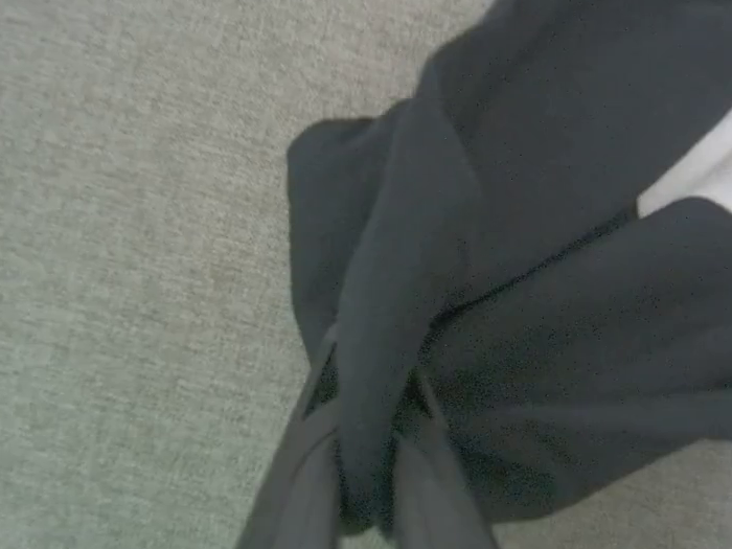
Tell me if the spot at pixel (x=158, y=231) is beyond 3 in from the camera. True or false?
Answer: True.
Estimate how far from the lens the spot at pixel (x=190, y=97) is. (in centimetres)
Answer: 12.1 cm.
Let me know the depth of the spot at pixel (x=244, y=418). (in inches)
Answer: 4.4 in.
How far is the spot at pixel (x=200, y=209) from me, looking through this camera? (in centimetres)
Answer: 11.6 cm.
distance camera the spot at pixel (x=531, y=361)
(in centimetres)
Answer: 11.9 cm.
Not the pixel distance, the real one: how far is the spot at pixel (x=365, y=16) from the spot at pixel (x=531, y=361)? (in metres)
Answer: 0.096 m.
